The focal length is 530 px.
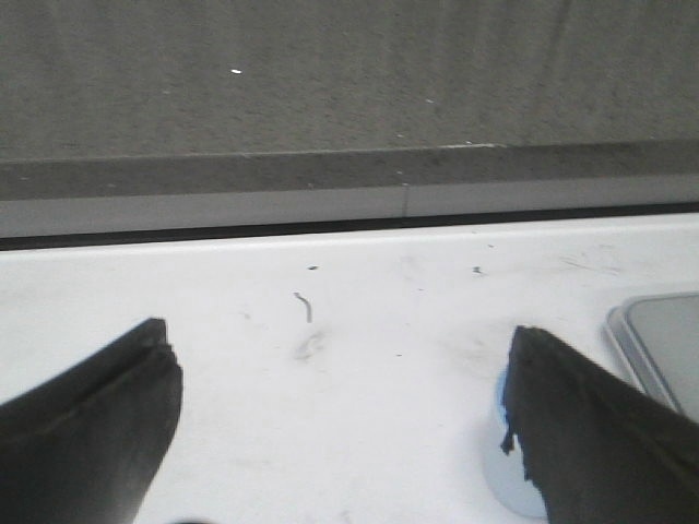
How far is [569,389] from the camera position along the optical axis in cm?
8.8

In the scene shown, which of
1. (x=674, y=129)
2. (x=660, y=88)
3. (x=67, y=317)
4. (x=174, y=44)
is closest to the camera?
(x=67, y=317)

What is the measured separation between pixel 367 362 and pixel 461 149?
0.195 meters

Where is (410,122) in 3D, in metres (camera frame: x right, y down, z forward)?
(0.054, -0.103, 0.482)

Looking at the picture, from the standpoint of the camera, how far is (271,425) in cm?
36.8

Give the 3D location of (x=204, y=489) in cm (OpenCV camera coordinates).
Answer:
(-9.1, 15.7, 33.6)

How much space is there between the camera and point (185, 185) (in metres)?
0.461

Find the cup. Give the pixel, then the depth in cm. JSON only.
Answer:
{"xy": [505, 475], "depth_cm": 32.0}

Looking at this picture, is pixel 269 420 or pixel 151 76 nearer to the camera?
pixel 269 420

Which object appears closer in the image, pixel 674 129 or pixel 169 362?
pixel 169 362

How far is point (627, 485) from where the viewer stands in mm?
73

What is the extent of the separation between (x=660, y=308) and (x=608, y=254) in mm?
103

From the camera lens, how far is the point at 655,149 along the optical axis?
469 mm

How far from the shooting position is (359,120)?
48.5 cm

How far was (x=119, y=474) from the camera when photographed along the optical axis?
87 millimetres

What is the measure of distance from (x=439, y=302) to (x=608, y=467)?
0.375 m

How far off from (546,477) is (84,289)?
44.7 cm

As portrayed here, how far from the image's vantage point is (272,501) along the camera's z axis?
0.330 metres
